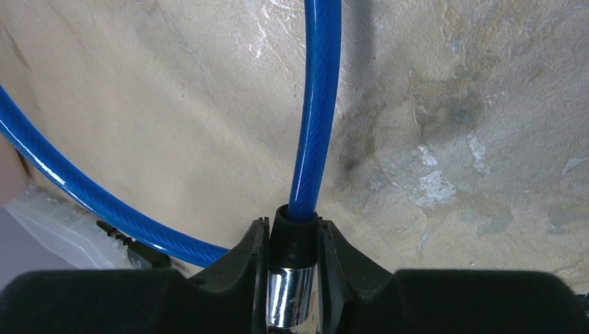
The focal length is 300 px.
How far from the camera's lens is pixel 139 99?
20.9cm

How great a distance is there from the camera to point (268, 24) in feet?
0.43

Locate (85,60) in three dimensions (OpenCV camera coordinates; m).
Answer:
(-0.151, -0.077, 0.210)

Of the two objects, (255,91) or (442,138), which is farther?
(255,91)

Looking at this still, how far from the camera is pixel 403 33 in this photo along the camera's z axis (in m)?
0.11

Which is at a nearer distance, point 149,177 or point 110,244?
point 149,177

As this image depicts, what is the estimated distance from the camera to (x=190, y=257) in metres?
0.15

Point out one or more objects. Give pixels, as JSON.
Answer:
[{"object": "blue cable", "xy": [315, 104]}]

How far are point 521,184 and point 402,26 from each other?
0.08 meters

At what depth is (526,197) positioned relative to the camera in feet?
0.42

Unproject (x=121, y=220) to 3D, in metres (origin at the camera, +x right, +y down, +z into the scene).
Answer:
(-0.088, 0.024, 0.148)

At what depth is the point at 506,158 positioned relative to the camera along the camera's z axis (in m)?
0.12

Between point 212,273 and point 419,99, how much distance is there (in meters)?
0.10

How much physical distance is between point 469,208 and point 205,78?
153mm

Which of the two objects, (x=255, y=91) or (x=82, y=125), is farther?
(x=82, y=125)

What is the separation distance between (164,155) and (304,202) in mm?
158

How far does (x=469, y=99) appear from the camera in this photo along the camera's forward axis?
114 mm

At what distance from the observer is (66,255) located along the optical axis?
0.49m
